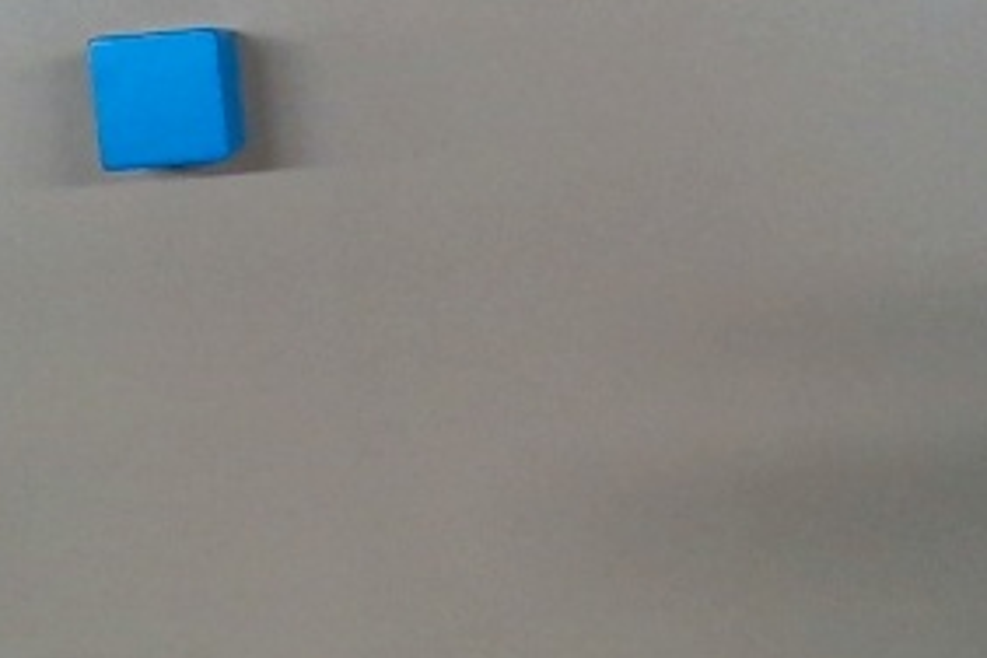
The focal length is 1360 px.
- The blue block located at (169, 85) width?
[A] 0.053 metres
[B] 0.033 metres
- A
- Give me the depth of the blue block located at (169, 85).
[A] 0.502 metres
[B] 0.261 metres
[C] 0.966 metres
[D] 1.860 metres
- A
